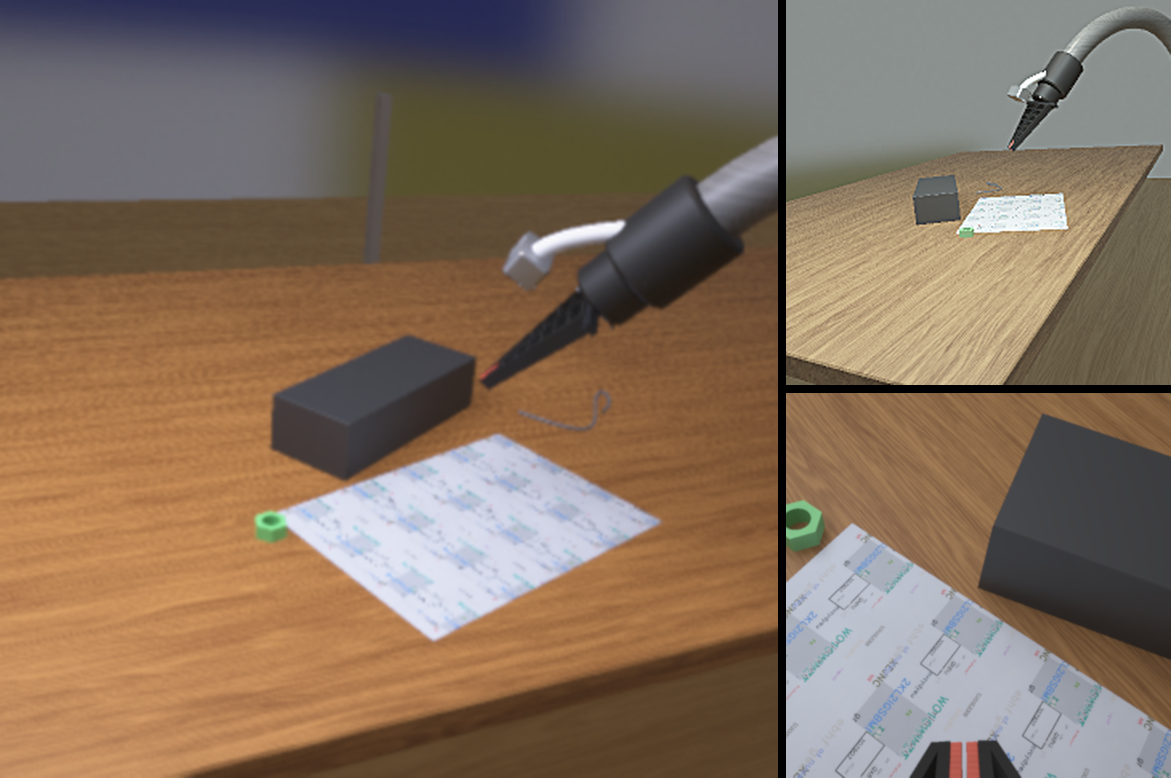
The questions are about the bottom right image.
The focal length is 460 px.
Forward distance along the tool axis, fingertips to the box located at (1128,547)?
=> approx. 14 centimetres
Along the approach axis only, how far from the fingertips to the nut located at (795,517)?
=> approx. 20 centimetres
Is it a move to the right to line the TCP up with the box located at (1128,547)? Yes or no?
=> yes
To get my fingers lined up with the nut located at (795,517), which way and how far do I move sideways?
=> 10 centimetres to the left
